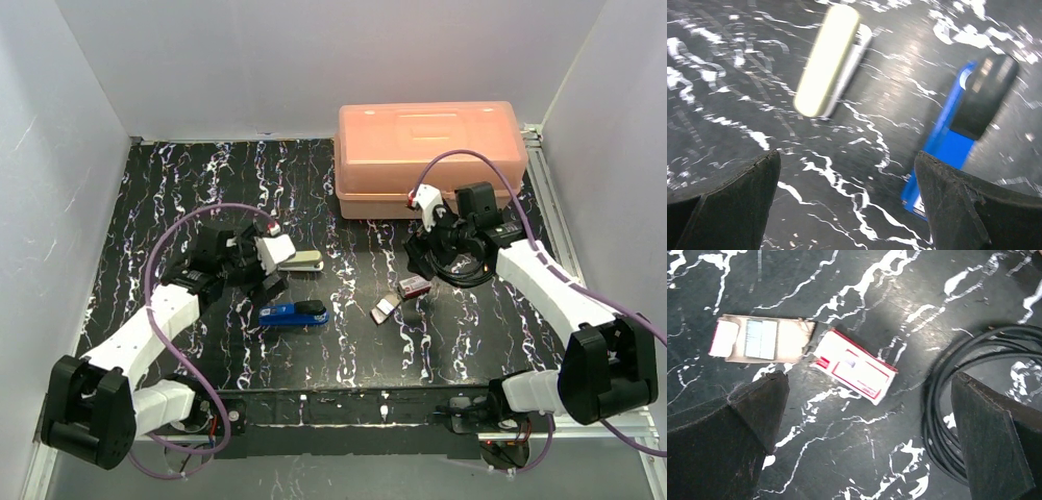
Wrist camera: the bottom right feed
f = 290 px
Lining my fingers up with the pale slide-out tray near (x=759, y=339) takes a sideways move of four inches left.
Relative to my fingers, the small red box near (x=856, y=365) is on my left.
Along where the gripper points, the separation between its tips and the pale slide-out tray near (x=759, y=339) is three inches.
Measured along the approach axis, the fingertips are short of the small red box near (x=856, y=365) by two inches.
